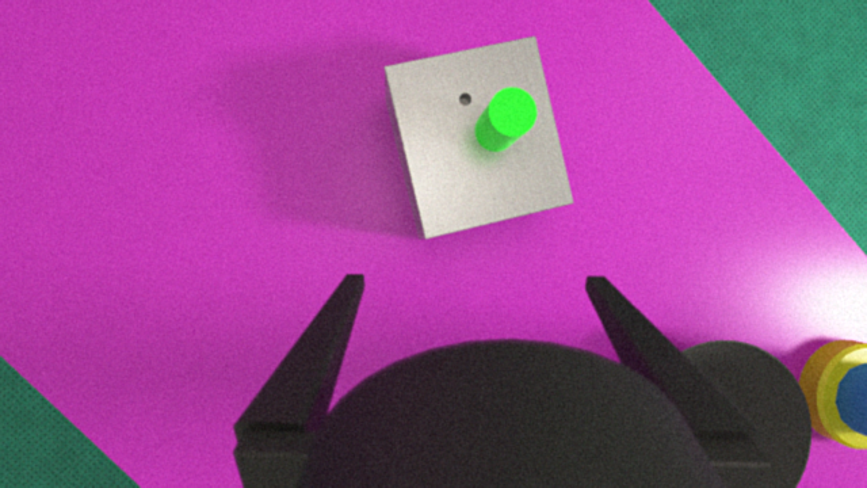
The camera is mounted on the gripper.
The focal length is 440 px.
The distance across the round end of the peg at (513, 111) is 0.027 m.
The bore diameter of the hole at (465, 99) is 0.008 m.
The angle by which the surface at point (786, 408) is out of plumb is 46°.
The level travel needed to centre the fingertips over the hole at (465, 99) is 0.108 m.
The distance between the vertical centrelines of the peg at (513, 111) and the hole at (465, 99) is 0.028 m.
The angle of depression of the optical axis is 85°.
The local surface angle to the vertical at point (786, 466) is 45°.
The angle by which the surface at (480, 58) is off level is 0°.
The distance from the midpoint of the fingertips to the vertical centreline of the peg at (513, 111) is 0.095 m.
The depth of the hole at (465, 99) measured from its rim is 0.010 m.
